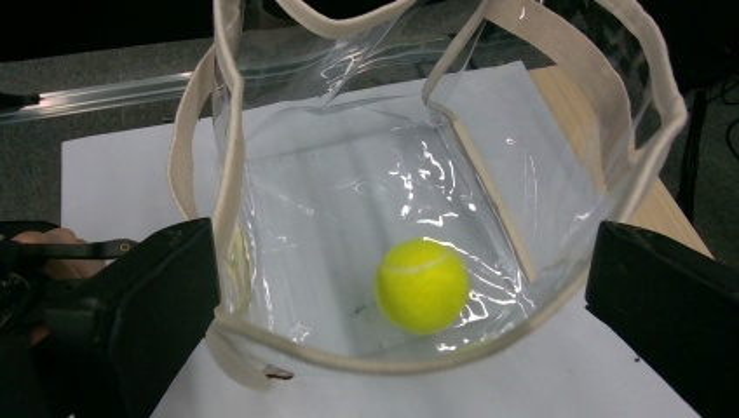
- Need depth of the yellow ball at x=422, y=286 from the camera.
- Depth: 26.1 centimeters.
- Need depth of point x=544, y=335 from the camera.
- Depth: 31.8 centimeters.
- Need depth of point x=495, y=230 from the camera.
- Depth: 35.7 centimeters.
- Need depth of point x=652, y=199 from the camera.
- Depth: 40.6 centimeters.
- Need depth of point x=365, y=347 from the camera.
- Depth: 30.5 centimeters.
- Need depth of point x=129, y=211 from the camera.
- Depth: 34.0 centimeters.
